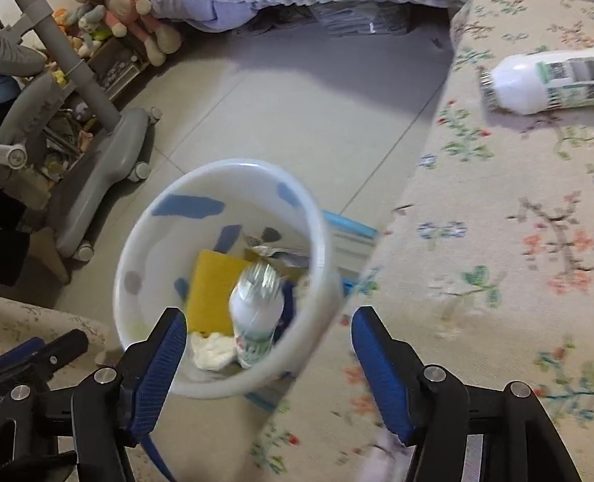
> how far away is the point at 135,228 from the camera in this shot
Estimated at 25.6 centimeters.
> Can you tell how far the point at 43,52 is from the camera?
64.0 centimeters or so.
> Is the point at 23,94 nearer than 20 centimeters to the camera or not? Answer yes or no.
No.
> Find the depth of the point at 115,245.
Approximately 80.3 centimeters.
